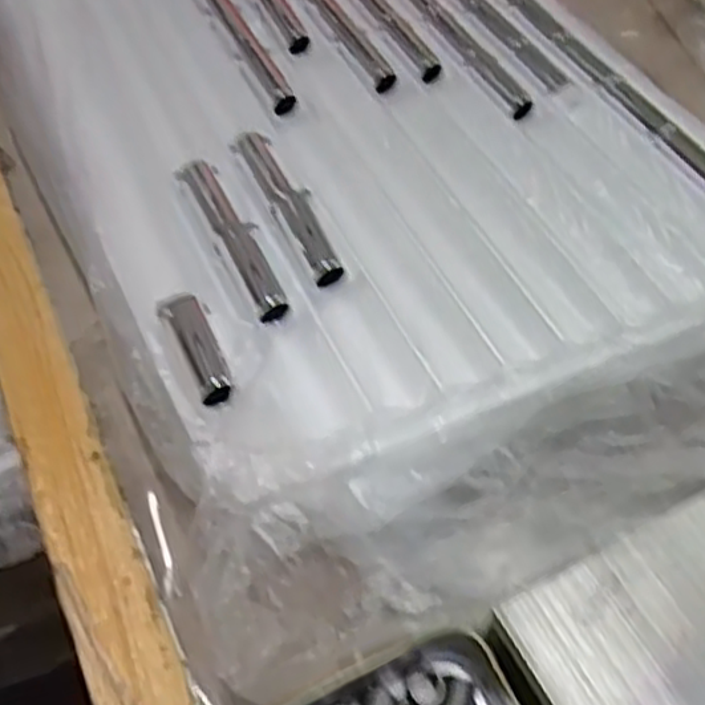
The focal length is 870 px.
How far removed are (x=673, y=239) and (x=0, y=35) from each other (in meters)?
0.380

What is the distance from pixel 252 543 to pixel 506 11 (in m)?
0.384

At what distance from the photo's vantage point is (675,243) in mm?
401

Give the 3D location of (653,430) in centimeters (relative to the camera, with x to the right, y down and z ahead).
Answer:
(12.3, 3.2, 35.5)

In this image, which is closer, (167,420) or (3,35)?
(167,420)

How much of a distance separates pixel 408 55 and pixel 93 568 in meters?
0.322

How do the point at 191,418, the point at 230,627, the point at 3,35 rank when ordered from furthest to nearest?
the point at 3,35 > the point at 191,418 > the point at 230,627

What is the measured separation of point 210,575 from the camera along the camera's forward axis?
0.280 m

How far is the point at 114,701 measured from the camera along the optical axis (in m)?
0.280

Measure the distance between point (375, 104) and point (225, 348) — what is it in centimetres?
18.4

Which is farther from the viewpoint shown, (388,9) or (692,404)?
(388,9)

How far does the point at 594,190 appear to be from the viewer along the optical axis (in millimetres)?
427

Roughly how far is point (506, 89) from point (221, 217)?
18.3cm

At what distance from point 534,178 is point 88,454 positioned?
0.249 metres

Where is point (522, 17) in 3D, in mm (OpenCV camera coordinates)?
(103, -204, 516)

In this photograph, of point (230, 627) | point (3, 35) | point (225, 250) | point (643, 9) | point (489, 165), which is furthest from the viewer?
point (643, 9)

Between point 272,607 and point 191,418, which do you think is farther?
point 191,418

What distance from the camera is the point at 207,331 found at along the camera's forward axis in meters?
0.348

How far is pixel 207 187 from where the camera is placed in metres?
0.402

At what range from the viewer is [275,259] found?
38.2cm

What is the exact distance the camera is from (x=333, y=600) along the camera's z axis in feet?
0.997

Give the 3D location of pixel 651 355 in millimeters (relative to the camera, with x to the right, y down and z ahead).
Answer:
(123, 1, 355)

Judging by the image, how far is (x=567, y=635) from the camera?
0.900 ft
